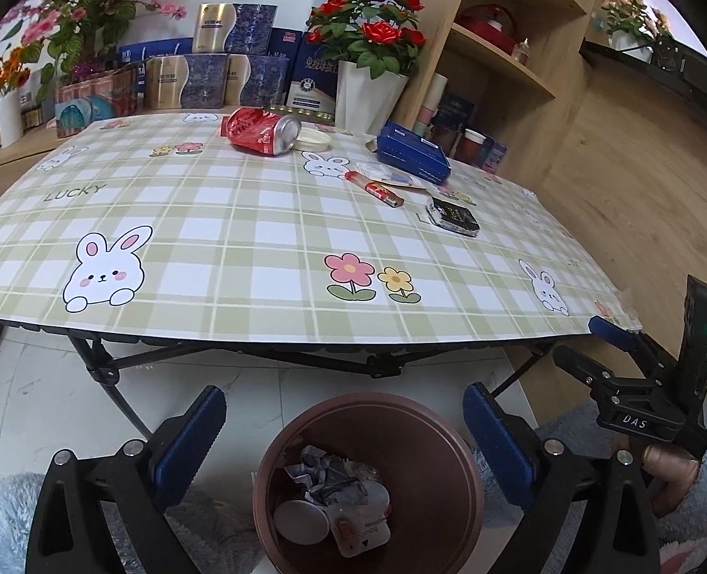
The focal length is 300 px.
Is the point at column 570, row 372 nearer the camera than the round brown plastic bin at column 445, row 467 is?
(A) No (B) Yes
B
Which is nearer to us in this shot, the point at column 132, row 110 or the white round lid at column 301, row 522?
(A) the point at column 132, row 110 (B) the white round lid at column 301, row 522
B
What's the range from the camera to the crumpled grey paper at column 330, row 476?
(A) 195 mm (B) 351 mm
B
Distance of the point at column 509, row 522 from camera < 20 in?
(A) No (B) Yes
B
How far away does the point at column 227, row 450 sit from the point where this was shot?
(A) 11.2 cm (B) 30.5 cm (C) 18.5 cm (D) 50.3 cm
D
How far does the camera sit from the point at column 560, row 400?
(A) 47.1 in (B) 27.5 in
B
